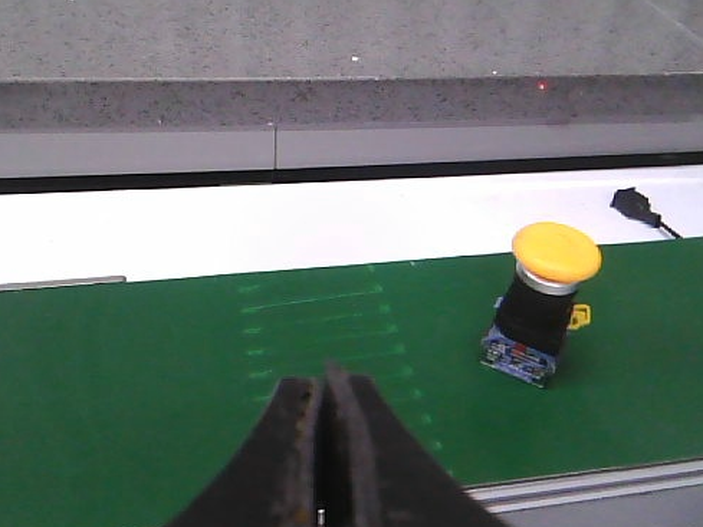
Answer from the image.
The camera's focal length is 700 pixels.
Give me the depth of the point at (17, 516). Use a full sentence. The range from the camera to the point at (17, 516) is 27.5 centimeters.
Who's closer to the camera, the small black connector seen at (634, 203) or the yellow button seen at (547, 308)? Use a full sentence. Measured from the camera, the closer of the small black connector seen at (634, 203) and the yellow button seen at (547, 308) is the yellow button.
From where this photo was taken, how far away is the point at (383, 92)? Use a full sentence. Looking through the camera, the point at (383, 92) is about 54.0 centimeters away.
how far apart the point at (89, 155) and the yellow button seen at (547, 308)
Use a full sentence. A straight line from the point at (89, 155) to the yellow button seen at (547, 308) would be 37.8 centimeters long.
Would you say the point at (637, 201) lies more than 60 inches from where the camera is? nope
